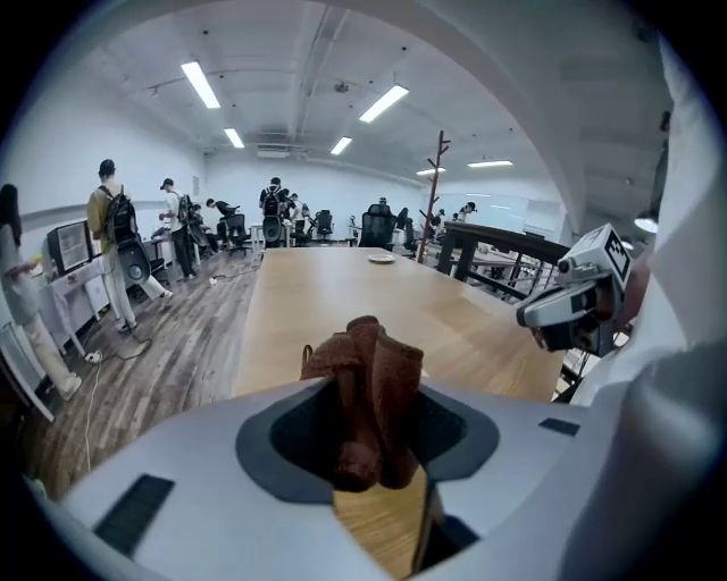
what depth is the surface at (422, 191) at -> 5270 millimeters
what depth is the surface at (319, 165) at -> 4024 millimeters
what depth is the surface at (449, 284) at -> 668 millimeters
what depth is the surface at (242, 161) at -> 3230 millimeters
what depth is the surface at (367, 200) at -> 4811 millimeters
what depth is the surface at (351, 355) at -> 102 millimeters
